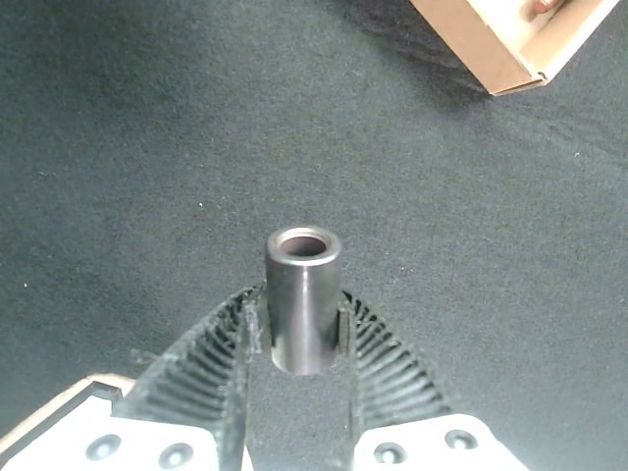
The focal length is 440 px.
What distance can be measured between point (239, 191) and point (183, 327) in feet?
0.241

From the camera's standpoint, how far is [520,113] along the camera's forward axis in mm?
250

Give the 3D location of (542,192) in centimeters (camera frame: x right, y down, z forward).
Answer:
(13.4, -2.1, 25.7)

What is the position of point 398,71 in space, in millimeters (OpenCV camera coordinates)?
(46, -83, 233)

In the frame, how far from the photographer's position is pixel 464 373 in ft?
0.846

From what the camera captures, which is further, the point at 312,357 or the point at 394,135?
the point at 394,135

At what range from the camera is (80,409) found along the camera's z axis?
0.683ft

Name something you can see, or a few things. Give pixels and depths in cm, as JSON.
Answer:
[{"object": "upright sleeve", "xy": [305, 280], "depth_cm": 11.3}]

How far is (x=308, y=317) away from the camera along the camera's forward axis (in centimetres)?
11.8

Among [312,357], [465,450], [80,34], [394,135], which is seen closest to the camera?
[465,450]

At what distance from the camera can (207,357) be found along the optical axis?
9.8 cm

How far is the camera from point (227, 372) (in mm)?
96

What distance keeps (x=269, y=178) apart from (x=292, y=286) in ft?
0.389

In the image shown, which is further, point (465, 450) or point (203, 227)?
point (203, 227)

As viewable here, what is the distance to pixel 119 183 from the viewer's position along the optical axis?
8.28 inches

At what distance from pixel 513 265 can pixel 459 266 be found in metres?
0.034

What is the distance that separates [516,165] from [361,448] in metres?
0.220

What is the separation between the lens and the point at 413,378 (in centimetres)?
9.3
